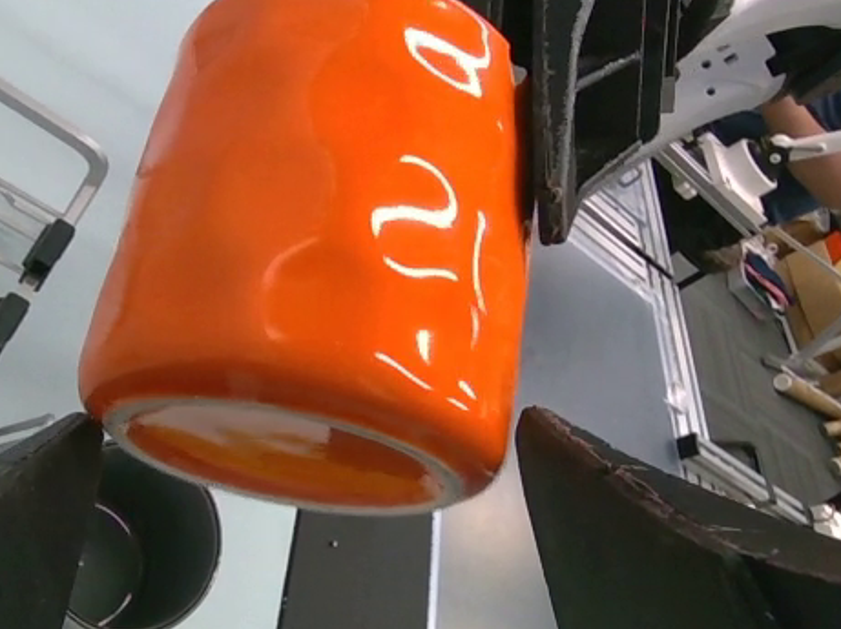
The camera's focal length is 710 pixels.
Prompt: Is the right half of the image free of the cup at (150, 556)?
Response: yes

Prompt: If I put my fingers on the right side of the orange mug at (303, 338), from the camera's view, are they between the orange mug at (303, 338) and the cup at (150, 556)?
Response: no

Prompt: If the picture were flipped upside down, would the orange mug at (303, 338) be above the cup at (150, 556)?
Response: no

